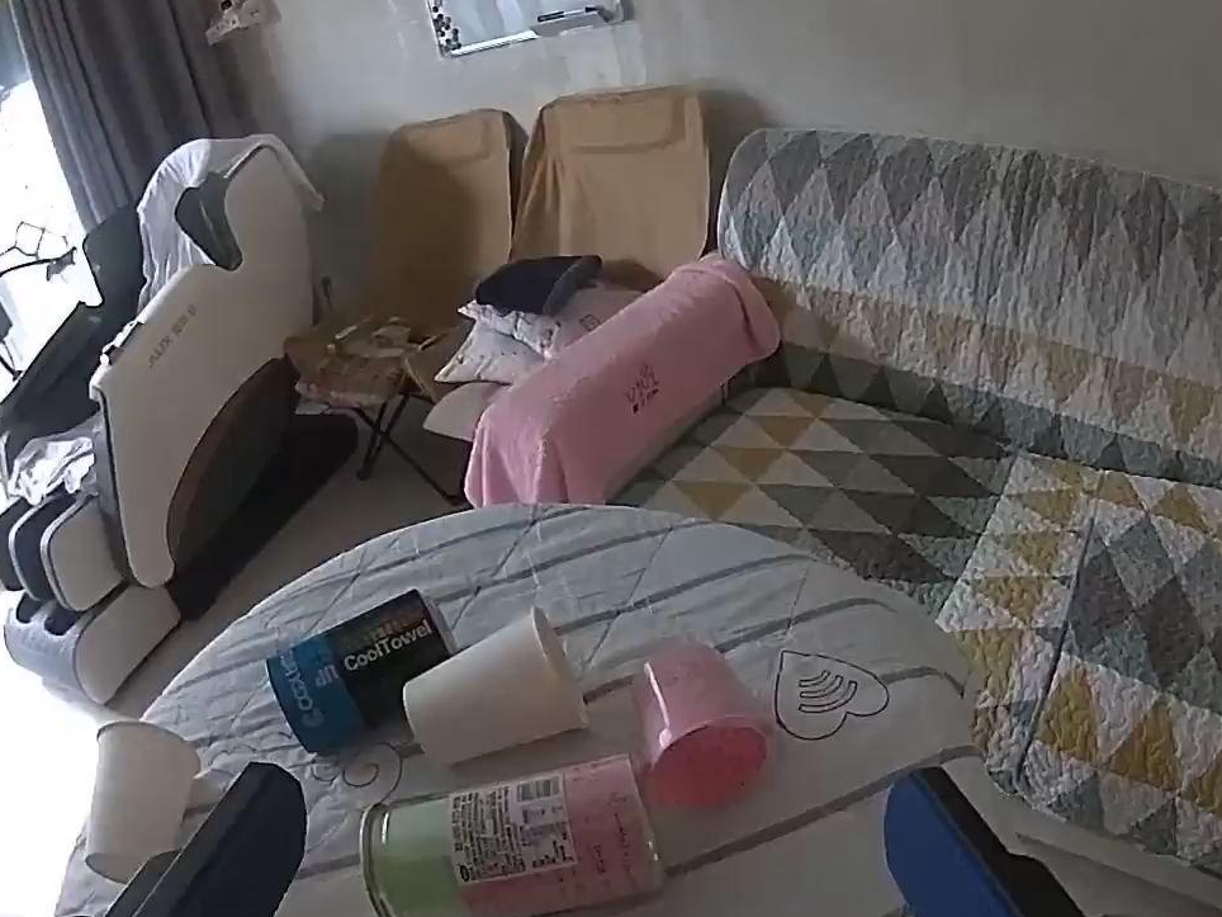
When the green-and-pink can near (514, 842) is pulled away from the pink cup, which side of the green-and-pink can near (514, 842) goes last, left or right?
Right
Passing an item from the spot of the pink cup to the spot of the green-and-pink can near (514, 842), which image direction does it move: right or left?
Left
